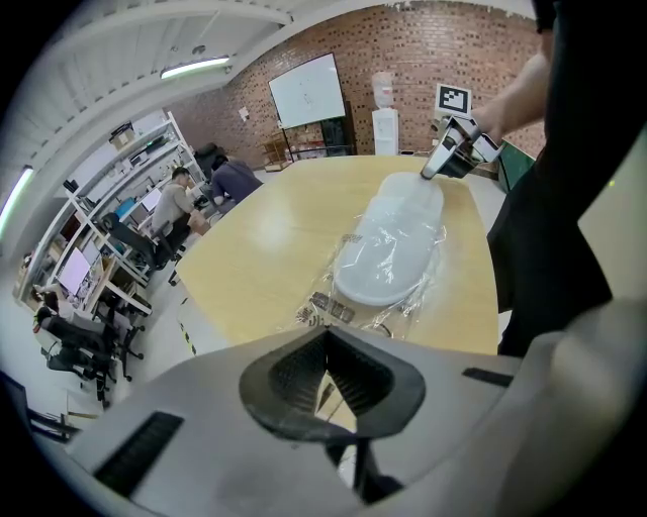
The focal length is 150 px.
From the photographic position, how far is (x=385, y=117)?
1533 millimetres

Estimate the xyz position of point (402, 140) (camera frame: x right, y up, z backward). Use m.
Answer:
(1.201, 1.734, -1.874)

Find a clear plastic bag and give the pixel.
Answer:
(391, 250)

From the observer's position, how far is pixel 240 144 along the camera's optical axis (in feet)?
10.843

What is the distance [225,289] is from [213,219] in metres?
2.608

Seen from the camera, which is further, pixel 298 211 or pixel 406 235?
pixel 298 211

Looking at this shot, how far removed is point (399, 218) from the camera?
18.0cm

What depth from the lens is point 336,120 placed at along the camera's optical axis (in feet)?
5.914

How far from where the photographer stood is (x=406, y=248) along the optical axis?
15.8cm

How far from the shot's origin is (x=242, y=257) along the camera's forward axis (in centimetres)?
25.5

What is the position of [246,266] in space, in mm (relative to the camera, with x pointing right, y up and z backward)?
(-133, -22, -239)

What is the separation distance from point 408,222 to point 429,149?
266.5 cm

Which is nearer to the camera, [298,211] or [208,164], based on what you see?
[298,211]

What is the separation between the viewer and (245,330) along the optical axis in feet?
0.536

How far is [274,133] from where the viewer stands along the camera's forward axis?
8.946ft

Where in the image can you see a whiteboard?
(308,90)

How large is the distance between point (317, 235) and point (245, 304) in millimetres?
152

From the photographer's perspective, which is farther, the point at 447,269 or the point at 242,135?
the point at 242,135

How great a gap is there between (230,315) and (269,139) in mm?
3931

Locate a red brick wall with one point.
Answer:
(425, 52)
